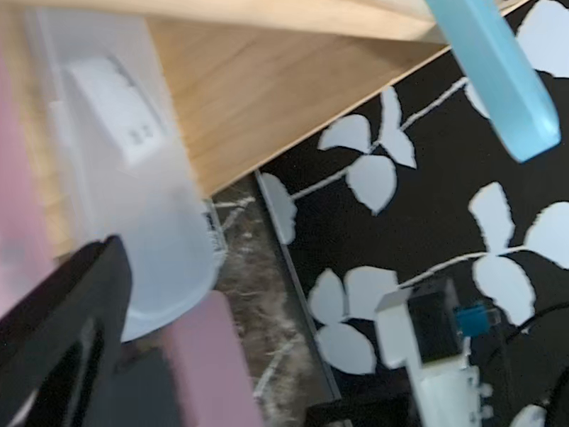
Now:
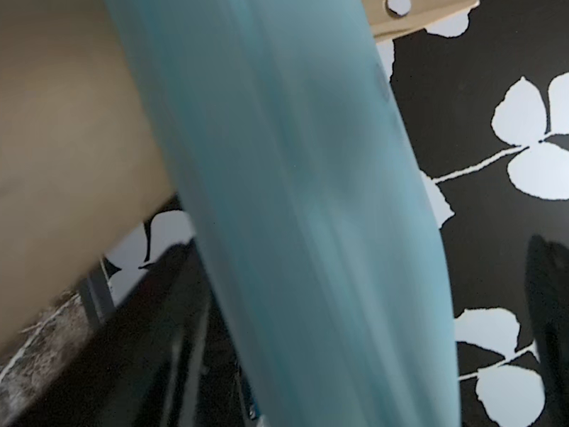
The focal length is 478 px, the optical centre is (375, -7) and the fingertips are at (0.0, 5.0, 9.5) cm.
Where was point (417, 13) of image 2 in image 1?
out of view
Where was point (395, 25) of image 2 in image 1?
[506, 3]
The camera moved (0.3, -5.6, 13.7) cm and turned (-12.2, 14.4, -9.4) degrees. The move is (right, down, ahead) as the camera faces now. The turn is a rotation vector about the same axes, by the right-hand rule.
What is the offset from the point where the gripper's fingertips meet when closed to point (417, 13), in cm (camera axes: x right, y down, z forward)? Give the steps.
In image 1: out of view, so can't triangulate
Depth by eye ≈ 14.2 cm
Right of the camera = (x - centre x) · depth / focal length = (417 - 375) · 14.2 / 478 = 1.2 cm
Down from the camera = (y - centre y) · depth / focal length = (13 - (-7)) · 14.2 / 478 = 0.6 cm
From the fingertips = (right, down, depth) - fingertips = (1.2, 0.6, 14.2) - (0.0, 5.0, 9.5) = (1.2, -4.4, 4.7) cm
Between the fingers? no
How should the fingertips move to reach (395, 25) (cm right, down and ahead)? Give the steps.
In image 1: (506, 3)
Lens distortion: small
With the camera's turn undone = (506, 3) rotated by (12.2, -14.4, 9.4) degrees = (389, -87)
Shift in y = -87 - 25 = -112 px
Pixels from centre = -87 - (-7) = -80 px
Depth = (focal length · move down - pixels from centre · move ahead) / shift = (478 · (-5.6) - (-80) · 13.7) / (-112) = (-2676.8 - (-1096)) / (-112) = -1580.8 / (-112) = 14.1 cm
Right of the camera = (x - centre x) · depth / focal length = (395 - 375) · 14.1 / 478 = 0.6 cm
Down from the camera = (y - centre y) · depth / focal length = (25 - (-7)) · 14.1 / 478 = 0.9 cm
From the fingertips = (right, down, depth) - fingertips = (0.6, 0.9, 14.1) - (0.0, 5.0, 9.5) = (0.6, -4.1, 4.6) cm
Between the fingers? no
